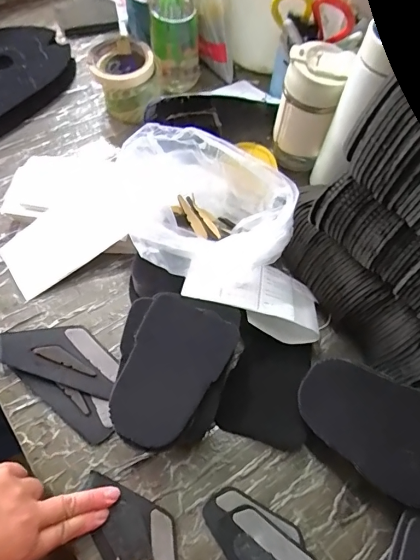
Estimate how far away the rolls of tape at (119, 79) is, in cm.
63.2
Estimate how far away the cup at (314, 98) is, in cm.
56.7
